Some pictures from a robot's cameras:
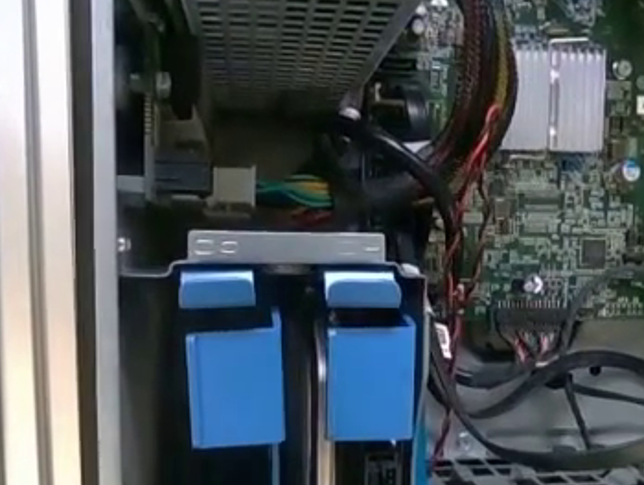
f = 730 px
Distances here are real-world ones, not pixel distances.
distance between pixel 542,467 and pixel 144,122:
21.8 cm.
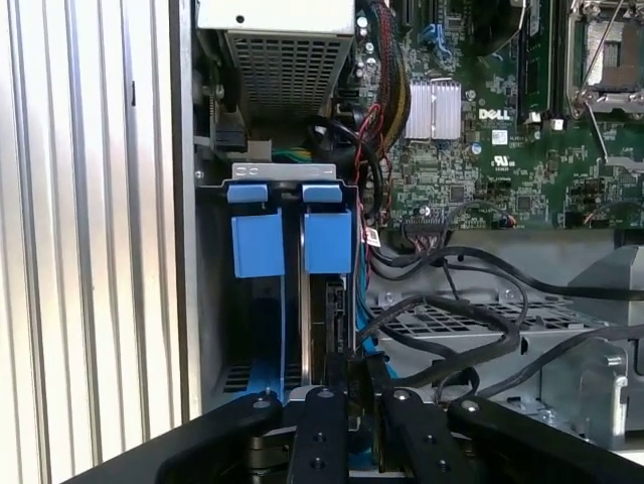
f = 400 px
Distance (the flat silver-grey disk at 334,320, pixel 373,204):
10.3 cm.
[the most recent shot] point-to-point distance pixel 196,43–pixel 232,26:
1.7 cm.
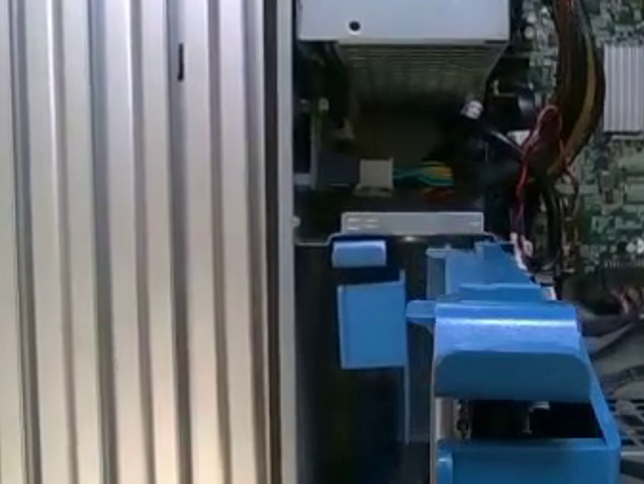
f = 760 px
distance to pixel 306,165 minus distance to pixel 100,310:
-15.6 cm.
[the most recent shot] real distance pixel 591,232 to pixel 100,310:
25.0 cm.
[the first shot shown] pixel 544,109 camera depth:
30.2 cm.
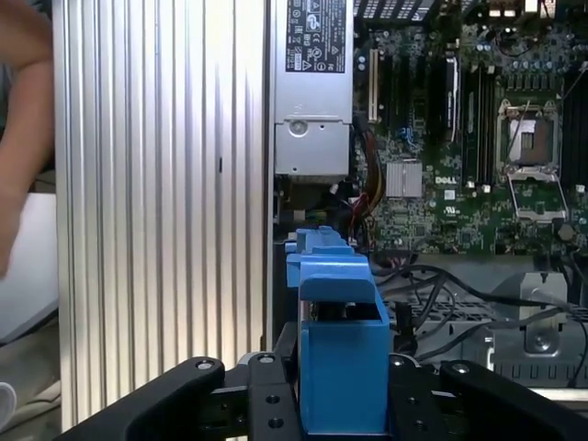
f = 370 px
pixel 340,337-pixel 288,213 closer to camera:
Pixel 340,337.
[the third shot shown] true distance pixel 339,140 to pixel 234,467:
20.6 cm.
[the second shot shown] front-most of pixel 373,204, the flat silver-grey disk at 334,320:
The flat silver-grey disk at 334,320.
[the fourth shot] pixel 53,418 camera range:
54.3 cm.
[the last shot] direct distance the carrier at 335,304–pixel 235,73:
43.8 cm.
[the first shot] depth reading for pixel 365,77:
23.4 cm.
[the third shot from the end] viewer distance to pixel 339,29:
16.0 cm.
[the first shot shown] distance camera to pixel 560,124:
30.2 cm.
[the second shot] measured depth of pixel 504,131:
31.8 cm.
